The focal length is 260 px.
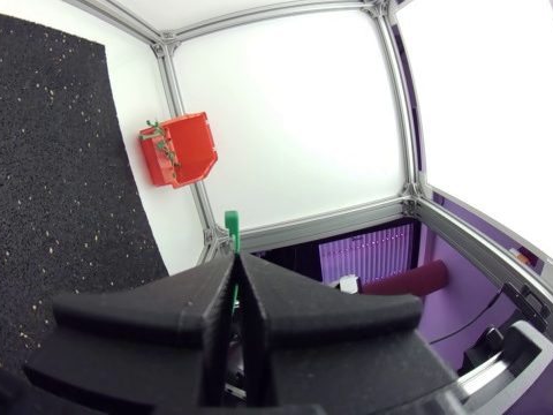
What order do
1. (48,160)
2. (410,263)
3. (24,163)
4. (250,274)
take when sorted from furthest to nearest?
(410,263), (48,160), (24,163), (250,274)

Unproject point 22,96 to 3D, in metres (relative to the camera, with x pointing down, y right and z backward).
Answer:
(-0.125, -0.286, -0.170)

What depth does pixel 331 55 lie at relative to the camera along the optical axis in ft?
2.402

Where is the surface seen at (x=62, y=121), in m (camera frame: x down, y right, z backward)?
(-0.112, -0.282, -0.249)

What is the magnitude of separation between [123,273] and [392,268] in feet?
10.886

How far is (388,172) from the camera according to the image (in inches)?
34.46

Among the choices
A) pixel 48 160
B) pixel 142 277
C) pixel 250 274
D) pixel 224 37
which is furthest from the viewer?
pixel 224 37

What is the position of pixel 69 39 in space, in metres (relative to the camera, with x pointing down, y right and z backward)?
(-0.262, -0.313, -0.247)

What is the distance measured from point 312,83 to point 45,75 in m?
0.731

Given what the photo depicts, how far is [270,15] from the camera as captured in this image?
2.139 ft

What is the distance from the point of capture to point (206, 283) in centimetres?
6.6

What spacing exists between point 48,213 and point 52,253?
46 mm

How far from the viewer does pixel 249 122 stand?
2.607 feet

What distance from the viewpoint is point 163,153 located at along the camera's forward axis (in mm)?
487

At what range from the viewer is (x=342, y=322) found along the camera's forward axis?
1.61 inches

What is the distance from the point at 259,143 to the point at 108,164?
52.8 cm

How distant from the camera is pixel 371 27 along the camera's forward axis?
2.288 feet

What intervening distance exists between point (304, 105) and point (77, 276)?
75.8 cm

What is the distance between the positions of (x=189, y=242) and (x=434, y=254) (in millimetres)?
2830

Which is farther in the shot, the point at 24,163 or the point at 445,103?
the point at 445,103

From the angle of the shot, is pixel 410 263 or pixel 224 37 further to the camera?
pixel 410 263

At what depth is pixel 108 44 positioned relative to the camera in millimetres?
387
